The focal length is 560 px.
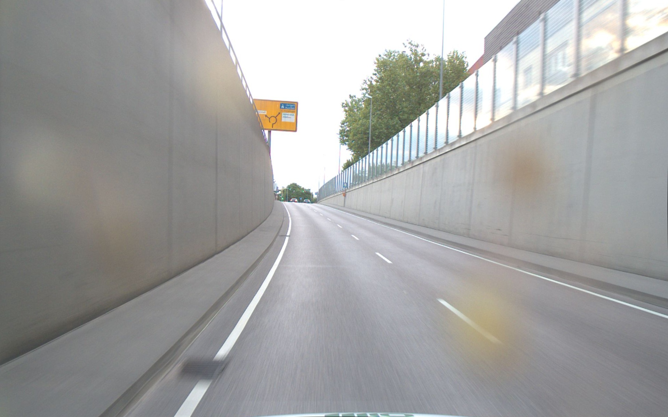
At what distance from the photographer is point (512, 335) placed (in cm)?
714

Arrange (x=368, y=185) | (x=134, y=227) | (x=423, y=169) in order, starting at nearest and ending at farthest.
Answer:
(x=134, y=227)
(x=423, y=169)
(x=368, y=185)

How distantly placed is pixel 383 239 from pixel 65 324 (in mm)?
20680

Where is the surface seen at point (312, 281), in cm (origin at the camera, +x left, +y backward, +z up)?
(57, -1173, -152)

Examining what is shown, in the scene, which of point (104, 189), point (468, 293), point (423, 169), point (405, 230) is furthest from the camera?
point (423, 169)

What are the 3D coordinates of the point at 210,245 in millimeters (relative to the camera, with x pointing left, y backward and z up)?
(3038, -13256, -910)

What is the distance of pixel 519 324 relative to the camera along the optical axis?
25.6 ft

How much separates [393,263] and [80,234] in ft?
36.0

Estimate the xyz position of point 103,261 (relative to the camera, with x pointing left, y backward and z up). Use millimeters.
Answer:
(2749, -6553, -633)

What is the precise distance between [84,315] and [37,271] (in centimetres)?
118

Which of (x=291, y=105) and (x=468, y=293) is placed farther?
(x=291, y=105)

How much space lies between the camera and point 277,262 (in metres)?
15.2

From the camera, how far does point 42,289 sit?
510 cm

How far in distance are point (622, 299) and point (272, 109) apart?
1424 inches

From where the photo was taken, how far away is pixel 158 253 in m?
8.84

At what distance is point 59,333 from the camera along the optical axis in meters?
5.44

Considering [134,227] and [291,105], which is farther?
[291,105]

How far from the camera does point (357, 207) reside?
211 feet

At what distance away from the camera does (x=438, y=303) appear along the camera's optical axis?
367 inches

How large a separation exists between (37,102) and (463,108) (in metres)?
25.3

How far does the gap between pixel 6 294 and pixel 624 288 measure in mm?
10159

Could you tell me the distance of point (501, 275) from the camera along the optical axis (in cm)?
1363

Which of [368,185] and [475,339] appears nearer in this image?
[475,339]
